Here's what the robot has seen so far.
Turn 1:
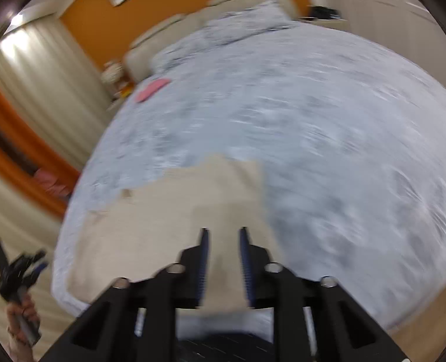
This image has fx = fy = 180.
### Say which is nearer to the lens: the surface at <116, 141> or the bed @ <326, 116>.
the bed @ <326, 116>

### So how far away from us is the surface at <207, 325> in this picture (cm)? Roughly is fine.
19 cm

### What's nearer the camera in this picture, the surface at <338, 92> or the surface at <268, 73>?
the surface at <338, 92>

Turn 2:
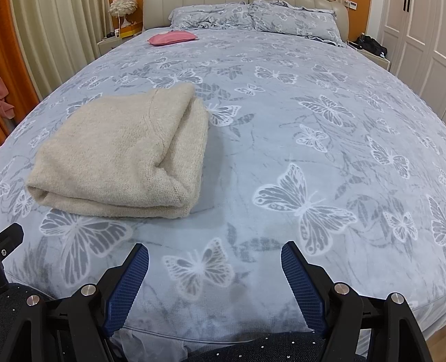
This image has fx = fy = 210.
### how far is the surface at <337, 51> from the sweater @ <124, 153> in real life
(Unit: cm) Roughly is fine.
140 cm

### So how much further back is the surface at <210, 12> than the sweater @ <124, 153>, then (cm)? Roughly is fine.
100 cm

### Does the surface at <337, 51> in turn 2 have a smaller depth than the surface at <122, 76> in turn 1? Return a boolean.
true

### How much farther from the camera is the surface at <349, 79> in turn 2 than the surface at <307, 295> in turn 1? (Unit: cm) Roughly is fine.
57 cm

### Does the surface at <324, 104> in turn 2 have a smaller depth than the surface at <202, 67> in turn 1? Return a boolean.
true

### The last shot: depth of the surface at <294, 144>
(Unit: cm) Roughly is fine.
34 cm

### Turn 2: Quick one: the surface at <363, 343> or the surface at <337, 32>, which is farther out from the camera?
the surface at <337, 32>

